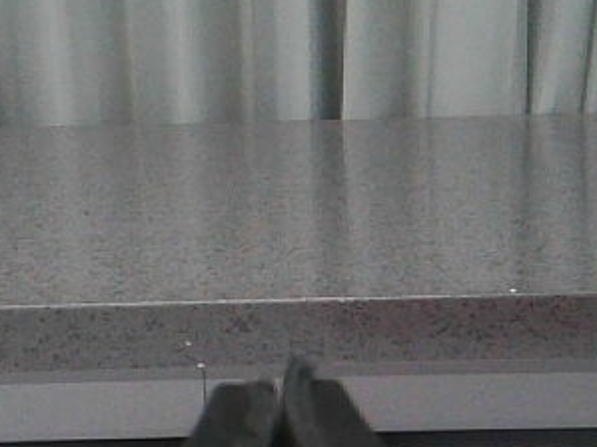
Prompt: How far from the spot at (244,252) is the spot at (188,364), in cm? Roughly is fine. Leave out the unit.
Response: 10

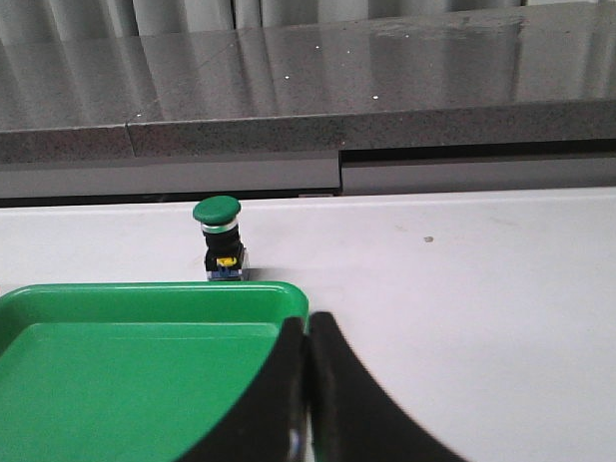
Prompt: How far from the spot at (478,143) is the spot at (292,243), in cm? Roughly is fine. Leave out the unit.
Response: 21

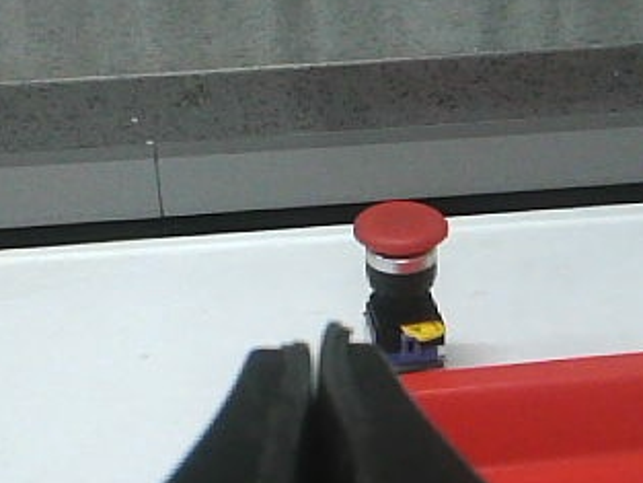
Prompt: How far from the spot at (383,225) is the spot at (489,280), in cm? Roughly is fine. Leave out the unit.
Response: 13

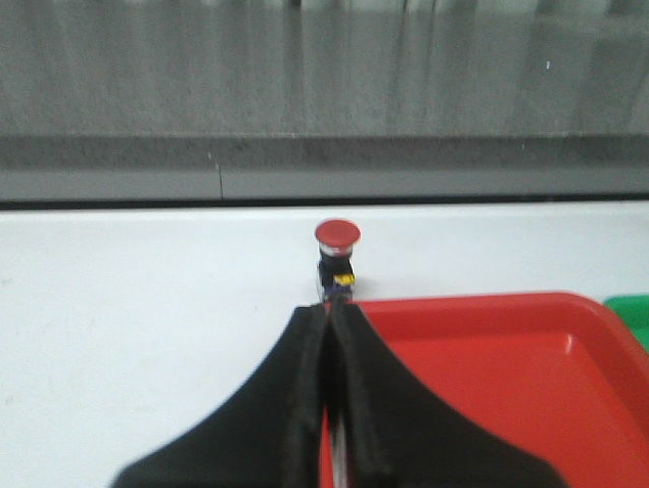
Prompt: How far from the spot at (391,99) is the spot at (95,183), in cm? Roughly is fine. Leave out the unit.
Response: 35

